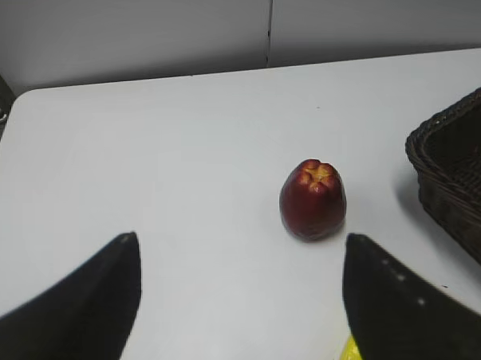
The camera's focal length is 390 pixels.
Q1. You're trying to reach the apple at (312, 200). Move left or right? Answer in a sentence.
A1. With the gripper as reference, the apple at (312, 200) sits to the right.

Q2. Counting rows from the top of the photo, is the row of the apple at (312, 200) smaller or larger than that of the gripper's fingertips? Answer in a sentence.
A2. The row number is smaller for the apple at (312, 200).

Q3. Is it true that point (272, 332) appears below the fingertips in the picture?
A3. Yes.

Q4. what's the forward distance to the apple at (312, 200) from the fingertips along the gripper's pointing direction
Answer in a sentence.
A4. Along the gripper's pointing direction, the apple at (312, 200) lies ahead of the fingertips by 245 mm.

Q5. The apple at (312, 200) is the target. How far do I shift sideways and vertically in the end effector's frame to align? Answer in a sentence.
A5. In the end effector's frame, pointing the fingers straight at the apple at (312, 200) calls for a shift of 75 mm right and 107 mm down.

